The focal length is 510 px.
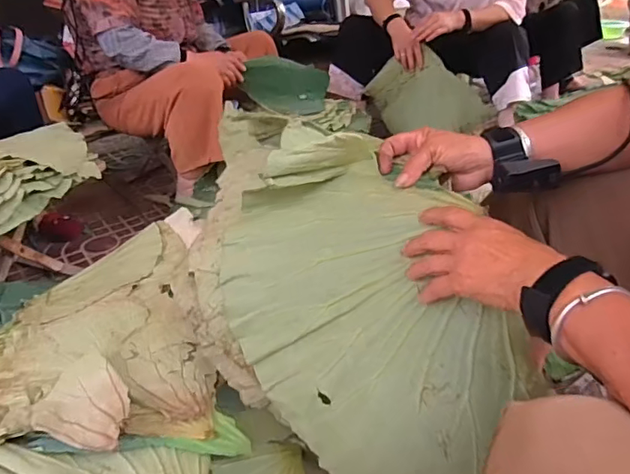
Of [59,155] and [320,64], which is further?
[320,64]

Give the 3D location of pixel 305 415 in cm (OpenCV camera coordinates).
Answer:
(-1.2, 19.9, 58.9)

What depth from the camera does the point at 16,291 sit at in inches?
46.15

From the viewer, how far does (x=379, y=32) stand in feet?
6.037

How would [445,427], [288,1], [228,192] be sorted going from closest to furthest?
[445,427] < [228,192] < [288,1]

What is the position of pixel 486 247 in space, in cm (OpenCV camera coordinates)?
(15.0, 0.8, 45.4)

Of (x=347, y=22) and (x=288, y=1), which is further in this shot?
(x=288, y=1)

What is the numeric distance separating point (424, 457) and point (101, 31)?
1.392 m

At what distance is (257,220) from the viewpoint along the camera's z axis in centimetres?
62.3

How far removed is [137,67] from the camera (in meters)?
1.448

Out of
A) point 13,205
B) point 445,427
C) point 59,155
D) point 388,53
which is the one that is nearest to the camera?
point 445,427

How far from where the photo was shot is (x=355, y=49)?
75.69 inches

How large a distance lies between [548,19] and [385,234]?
2.159m

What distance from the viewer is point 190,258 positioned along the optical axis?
0.665 meters

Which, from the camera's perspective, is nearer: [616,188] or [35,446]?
[35,446]

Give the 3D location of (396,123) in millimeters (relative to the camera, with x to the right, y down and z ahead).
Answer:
(318, -450, 1976)

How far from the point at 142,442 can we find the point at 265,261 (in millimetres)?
245

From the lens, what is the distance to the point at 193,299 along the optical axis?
647mm

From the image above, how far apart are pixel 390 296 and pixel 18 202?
0.835m

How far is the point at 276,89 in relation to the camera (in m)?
1.636

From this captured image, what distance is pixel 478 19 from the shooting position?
168.8cm

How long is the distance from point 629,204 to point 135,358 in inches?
25.91

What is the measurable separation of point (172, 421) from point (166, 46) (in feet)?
3.816
